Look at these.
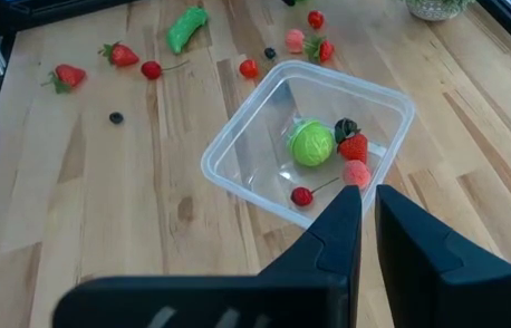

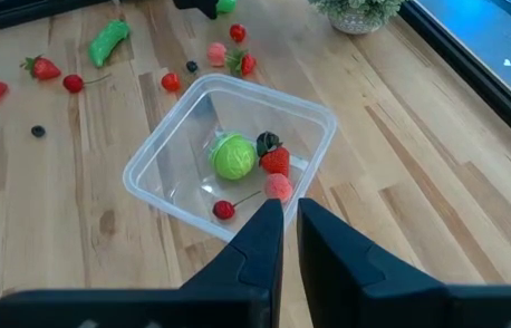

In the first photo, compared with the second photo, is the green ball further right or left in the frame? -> right
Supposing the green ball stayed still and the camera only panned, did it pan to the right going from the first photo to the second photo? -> yes
